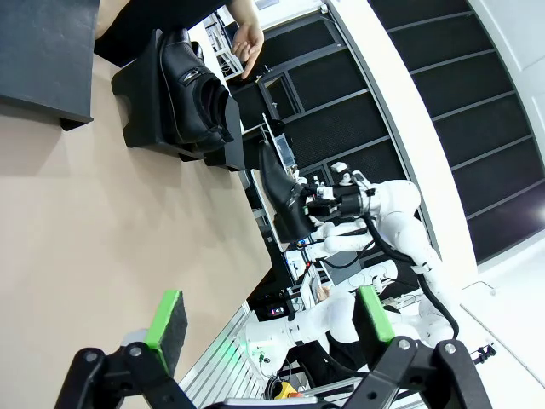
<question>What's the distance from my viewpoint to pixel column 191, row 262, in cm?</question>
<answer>Estimated at 59.5cm.</answer>
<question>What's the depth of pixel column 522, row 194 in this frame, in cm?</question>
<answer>Maybe 376.8cm.</answer>
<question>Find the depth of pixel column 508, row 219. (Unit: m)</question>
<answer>Somewhere near 3.840m.</answer>
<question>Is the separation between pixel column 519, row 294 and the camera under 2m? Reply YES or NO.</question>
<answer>NO</answer>
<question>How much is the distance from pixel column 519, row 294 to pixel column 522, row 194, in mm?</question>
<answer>1659mm</answer>
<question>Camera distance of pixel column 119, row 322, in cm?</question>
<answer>It's 34.5cm away.</answer>
